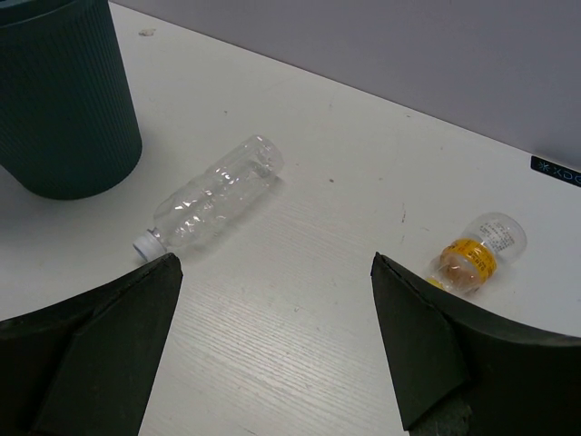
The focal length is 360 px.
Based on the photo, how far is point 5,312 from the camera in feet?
1.22

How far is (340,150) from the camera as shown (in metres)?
0.55

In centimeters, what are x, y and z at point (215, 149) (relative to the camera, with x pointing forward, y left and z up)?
(52.3, 11.1, 10.9)

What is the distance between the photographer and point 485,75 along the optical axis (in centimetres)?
52.5

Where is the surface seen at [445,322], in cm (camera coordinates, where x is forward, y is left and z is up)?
(7.9, -3.5, -2.2)

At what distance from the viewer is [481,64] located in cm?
51.7

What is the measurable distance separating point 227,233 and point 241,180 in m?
0.07

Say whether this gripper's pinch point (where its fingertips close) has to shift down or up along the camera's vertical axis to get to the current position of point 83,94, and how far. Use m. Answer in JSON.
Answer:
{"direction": "up", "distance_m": 0.146}

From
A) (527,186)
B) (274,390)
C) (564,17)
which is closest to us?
(274,390)

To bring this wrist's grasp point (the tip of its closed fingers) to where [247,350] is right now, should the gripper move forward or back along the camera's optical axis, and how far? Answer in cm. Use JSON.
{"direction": "forward", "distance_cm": 22.6}

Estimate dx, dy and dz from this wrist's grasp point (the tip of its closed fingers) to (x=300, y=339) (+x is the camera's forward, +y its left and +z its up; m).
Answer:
(0.236, -0.016, -0.109)

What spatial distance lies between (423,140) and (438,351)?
548mm

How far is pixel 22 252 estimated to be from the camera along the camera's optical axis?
1.348 ft

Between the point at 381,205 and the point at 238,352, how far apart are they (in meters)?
0.27

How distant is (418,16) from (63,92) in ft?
1.53

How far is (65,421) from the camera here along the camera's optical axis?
7.7 centimetres

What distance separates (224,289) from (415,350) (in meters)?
0.33

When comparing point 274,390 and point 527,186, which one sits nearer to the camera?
point 274,390

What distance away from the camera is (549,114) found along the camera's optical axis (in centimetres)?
52.9

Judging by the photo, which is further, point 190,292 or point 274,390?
point 190,292

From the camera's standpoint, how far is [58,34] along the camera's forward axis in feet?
0.97

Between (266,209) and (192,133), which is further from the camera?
(192,133)

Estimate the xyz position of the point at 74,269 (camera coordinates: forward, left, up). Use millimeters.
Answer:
(405, 248, -53)

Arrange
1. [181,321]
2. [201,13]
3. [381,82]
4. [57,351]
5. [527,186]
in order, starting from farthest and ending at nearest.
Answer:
[201,13] → [381,82] → [527,186] → [181,321] → [57,351]

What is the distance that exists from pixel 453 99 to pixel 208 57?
43.0 cm

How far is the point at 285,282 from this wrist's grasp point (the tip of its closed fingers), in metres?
0.28

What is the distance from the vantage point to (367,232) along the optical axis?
18.44 inches
